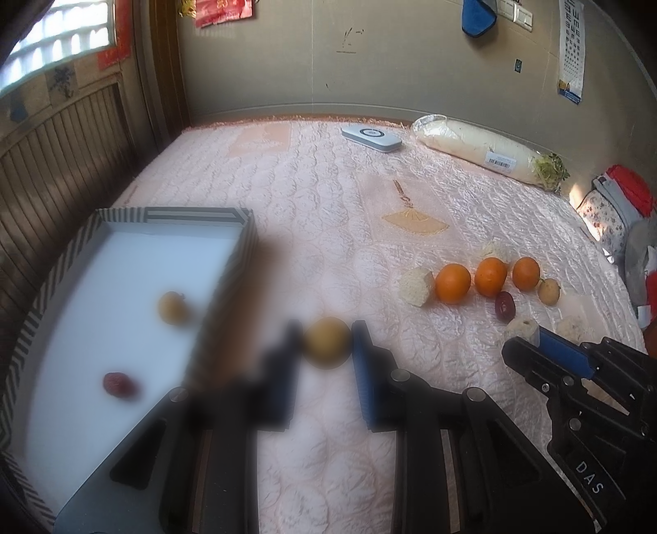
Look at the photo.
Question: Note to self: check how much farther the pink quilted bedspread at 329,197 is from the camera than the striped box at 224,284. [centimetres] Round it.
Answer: Around 12 cm.

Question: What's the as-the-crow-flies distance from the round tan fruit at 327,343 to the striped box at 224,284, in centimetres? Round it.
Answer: Around 9 cm.

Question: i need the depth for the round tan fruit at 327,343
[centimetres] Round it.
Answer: Around 11 cm.

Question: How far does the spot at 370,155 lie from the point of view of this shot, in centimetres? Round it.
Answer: Around 35 cm.

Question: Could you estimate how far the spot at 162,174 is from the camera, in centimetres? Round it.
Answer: Around 33 cm.

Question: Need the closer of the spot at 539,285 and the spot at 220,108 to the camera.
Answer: The spot at 539,285.

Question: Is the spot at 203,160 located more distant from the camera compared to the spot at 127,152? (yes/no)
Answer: No.

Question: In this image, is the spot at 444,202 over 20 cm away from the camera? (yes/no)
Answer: Yes.

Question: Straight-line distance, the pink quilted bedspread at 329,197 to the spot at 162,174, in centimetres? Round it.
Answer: Around 28 cm.

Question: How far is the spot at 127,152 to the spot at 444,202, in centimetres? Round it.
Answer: Around 65 cm.

